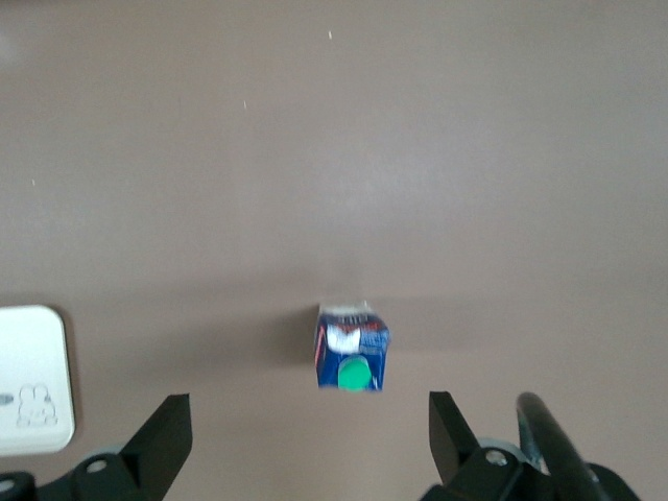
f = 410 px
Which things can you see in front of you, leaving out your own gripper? I can see a small carton and a white object with rounded corners and a bunny drawing, both on a plain greyish-beige surface.
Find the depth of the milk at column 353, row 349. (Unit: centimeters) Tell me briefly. The milk at column 353, row 349 has a depth from the camera of 40.5 centimetres.
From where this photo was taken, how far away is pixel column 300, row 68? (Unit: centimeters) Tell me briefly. In camera coordinates, pixel column 300, row 68 has a depth of 56.9 centimetres.
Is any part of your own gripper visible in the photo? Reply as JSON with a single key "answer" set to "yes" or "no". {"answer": "yes"}
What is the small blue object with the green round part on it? It looks like a small drink carton with a green cap.
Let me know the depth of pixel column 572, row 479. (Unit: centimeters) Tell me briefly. Pixel column 572, row 479 sits 9.4 centimetres from the camera.
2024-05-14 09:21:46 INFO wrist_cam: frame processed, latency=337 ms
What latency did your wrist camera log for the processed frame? The logged latency was 337 ms.
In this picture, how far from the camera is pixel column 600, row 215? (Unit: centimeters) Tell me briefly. The distance from the camera to pixel column 600, row 215 is 59.3 centimetres.
